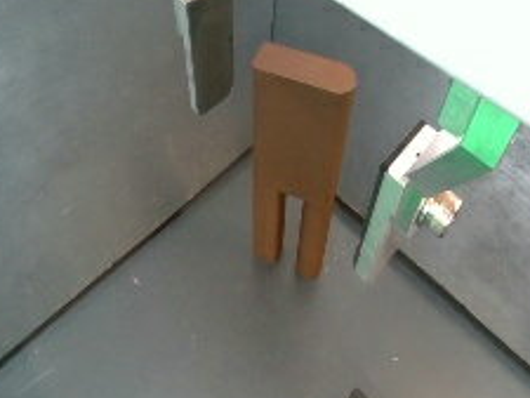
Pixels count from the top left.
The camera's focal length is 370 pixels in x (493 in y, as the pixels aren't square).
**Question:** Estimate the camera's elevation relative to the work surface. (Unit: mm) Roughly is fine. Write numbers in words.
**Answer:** two hundred eighty millimetres

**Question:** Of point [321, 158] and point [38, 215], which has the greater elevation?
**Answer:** point [321, 158]

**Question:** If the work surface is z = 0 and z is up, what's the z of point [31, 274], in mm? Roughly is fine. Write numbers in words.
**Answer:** thirty-two millimetres

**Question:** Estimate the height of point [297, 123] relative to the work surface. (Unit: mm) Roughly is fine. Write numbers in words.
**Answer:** one hundred twenty-seven millimetres

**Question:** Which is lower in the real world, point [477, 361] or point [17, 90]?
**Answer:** point [477, 361]

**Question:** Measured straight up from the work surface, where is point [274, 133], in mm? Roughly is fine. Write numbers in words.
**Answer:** one hundred sixteen millimetres

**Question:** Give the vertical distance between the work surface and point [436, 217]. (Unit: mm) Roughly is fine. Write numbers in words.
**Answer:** two hundred three millimetres

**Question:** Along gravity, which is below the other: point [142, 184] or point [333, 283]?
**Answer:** point [333, 283]

